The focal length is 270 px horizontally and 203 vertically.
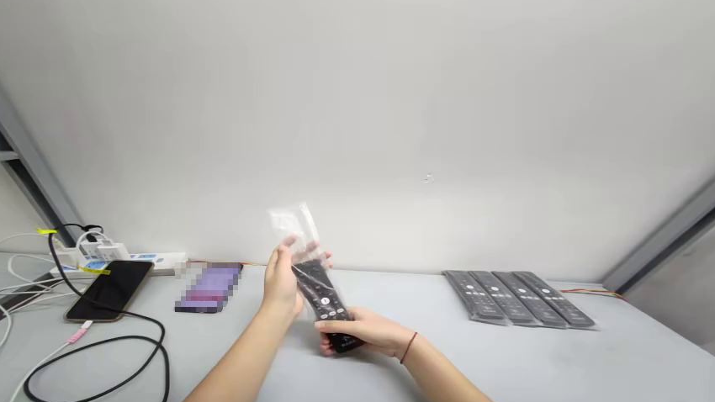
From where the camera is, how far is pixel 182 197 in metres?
0.575

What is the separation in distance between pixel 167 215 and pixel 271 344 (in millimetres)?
494

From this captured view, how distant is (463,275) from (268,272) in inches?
16.69

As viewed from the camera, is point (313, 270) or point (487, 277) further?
point (487, 277)

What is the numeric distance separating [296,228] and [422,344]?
9.76 inches

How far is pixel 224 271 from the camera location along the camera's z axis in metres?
0.474

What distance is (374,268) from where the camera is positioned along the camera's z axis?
59.7cm

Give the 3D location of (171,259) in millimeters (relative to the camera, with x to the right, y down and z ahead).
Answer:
(-387, 157, 482)

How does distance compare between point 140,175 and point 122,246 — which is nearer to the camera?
point 122,246

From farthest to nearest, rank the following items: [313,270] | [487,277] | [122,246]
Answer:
[487,277]
[122,246]
[313,270]

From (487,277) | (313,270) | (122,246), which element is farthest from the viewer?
(487,277)

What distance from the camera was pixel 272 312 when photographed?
0.900ft

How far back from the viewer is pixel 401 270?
60.2cm

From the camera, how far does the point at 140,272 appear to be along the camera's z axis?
44.7 centimetres

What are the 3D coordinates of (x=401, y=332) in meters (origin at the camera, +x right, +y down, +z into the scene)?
(0.054, 0.211, 0.304)

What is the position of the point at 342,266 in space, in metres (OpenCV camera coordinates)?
(-0.035, 0.196, 0.586)

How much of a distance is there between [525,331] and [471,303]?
94mm

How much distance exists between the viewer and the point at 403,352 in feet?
0.962

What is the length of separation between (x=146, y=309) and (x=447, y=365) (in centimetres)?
45.6

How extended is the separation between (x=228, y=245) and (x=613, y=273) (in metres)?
0.840

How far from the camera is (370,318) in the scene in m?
0.329

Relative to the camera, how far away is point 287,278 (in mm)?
312
